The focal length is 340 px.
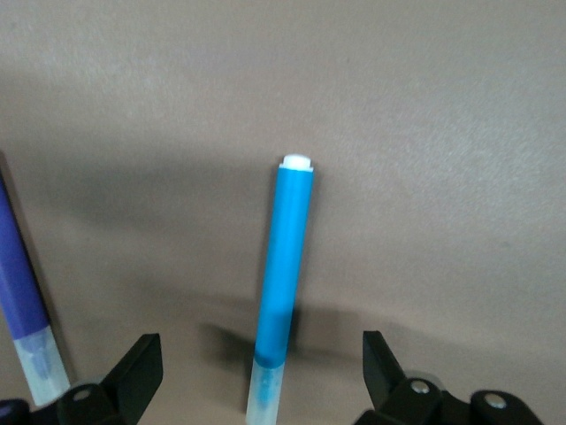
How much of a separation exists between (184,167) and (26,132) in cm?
8.0

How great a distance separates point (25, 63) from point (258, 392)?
19.3 cm

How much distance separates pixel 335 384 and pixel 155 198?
0.422 feet

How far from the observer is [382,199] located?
159 millimetres

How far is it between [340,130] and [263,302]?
0.09m

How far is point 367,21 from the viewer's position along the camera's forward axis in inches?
5.89

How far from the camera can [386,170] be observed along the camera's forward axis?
15.7 cm

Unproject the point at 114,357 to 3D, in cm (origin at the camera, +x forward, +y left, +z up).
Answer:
(17.7, 8.9, -7.5)

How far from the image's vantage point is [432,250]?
160 millimetres

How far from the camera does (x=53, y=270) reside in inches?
6.82

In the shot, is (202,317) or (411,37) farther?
(202,317)

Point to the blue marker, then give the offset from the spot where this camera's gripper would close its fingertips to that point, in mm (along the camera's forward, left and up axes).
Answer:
(283, 284), offset (-9, -10, 28)

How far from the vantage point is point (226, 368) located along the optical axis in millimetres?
174

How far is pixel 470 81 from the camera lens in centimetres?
15.0

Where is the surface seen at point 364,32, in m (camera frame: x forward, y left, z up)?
(0.150, -0.035, 0.080)

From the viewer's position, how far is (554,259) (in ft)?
0.52
